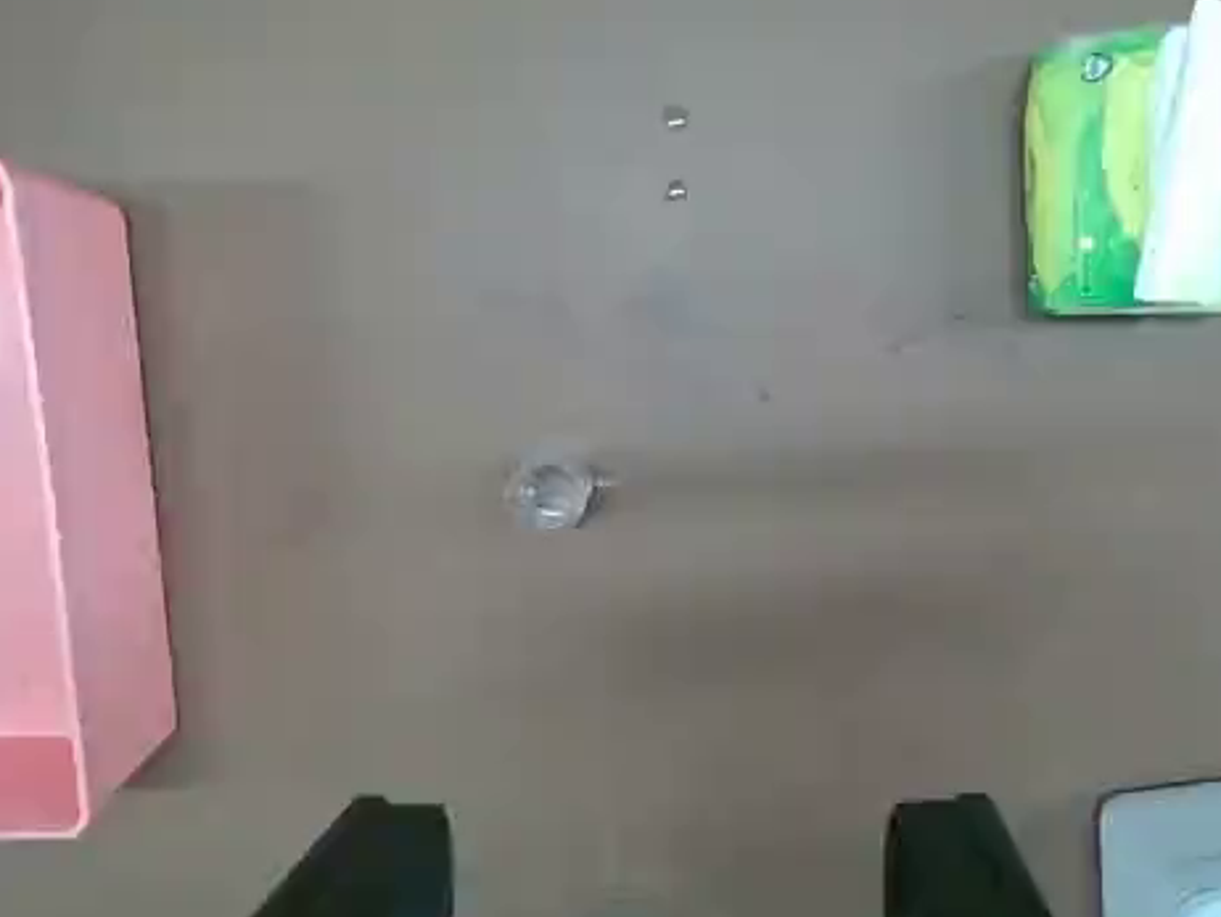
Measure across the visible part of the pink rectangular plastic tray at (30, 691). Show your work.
Physical size ≈ 31.0 cm
Edges: (30, 175), (30, 833)
Size in pixels = 833 − 175 = 658 px
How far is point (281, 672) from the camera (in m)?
0.584
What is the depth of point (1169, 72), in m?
0.464
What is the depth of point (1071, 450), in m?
0.566
